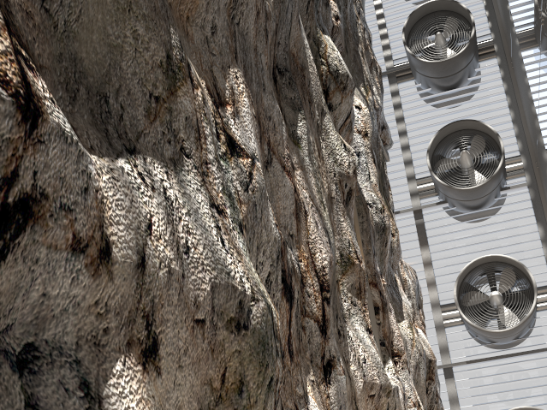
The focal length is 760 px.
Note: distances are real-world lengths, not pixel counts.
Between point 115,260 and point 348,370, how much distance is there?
167 inches

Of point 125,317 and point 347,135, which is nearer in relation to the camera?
point 125,317

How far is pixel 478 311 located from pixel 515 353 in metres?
1.33

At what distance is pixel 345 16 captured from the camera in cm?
1224

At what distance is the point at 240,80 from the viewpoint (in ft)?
17.2

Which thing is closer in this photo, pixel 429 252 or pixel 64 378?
pixel 64 378

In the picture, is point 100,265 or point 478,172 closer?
point 100,265

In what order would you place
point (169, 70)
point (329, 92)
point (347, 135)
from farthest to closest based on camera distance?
point (347, 135), point (329, 92), point (169, 70)

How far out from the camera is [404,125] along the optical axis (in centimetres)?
1823

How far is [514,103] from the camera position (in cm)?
1755

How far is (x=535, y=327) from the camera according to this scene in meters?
15.8

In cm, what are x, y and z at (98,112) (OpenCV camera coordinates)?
(-74, -39, 326)

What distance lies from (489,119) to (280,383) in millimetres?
14871

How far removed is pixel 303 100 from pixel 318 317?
2.50 metres

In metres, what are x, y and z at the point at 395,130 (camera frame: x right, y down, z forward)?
(2.95, -1.78, 18.41)

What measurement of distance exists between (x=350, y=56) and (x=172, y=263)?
31.9 feet

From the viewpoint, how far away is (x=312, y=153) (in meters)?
7.13

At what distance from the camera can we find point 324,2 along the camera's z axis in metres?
10.6

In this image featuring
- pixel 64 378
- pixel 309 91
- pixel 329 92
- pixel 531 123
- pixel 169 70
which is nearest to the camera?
pixel 64 378

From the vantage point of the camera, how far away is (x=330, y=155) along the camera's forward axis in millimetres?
7875

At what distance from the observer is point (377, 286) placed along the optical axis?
966cm

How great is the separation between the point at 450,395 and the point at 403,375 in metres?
6.73

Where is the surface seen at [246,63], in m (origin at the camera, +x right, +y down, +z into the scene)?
(-0.20, -1.01, 5.50)
